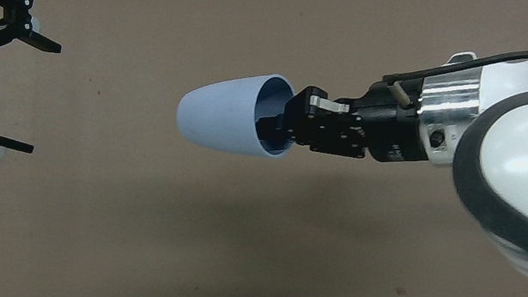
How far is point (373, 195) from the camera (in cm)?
84.8
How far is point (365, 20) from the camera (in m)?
0.876
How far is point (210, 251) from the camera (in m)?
0.839
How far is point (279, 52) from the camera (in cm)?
86.9
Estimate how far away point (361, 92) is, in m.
0.859
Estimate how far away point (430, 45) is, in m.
0.870
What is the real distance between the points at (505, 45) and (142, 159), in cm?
56.2
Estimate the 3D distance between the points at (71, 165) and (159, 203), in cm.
13.9
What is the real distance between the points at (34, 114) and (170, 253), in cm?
28.2
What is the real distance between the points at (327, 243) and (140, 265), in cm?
27.1
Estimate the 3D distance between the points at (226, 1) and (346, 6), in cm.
18.0
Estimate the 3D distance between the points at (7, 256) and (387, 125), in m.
0.616
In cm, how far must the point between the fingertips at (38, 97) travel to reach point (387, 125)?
30.9
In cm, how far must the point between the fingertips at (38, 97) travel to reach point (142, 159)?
33.8
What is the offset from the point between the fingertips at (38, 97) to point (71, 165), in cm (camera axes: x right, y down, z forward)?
-9.7, 6.3, 33.0
